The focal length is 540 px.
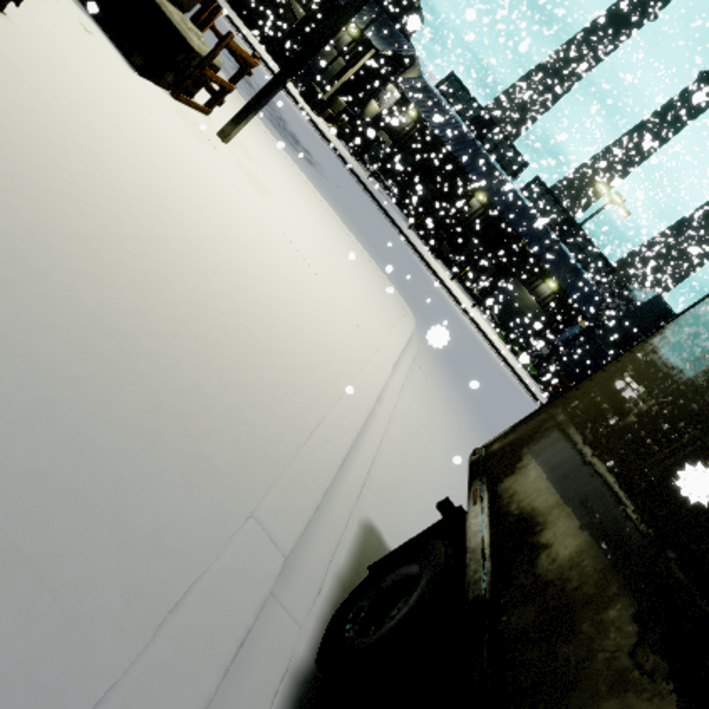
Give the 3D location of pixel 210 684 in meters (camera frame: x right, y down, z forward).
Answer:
(-0.59, 1.35, 2.28)

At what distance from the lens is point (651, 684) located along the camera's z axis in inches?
64.7

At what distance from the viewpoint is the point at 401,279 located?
1735 centimetres

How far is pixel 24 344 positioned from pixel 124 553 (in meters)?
1.13

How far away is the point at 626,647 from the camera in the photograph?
182 centimetres

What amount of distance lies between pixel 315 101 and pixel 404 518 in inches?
1196

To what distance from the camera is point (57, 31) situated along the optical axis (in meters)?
6.04

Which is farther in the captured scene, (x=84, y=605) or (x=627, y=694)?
(x=84, y=605)

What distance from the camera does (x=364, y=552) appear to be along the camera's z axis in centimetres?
460

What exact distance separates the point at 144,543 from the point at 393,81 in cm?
4249

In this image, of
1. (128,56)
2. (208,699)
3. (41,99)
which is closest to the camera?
(208,699)

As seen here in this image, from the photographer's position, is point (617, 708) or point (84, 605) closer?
point (617, 708)

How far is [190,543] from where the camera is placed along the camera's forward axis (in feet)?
8.82

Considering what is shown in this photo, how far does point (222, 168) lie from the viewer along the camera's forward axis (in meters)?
7.46

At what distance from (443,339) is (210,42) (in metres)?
18.1

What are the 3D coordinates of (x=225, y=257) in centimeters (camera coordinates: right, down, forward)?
(-133, -101, 543)

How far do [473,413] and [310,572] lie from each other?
9.37 metres

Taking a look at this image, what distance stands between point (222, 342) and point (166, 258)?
0.87 metres

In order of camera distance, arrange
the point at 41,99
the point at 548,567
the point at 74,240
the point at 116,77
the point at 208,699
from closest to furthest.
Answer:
the point at 208,699 → the point at 548,567 → the point at 74,240 → the point at 41,99 → the point at 116,77

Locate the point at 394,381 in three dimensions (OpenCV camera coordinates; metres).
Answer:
(0.62, 0.40, 8.47)

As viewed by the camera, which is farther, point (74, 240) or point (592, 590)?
point (74, 240)

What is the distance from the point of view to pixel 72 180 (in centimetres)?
390

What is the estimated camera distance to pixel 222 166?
24.6 ft
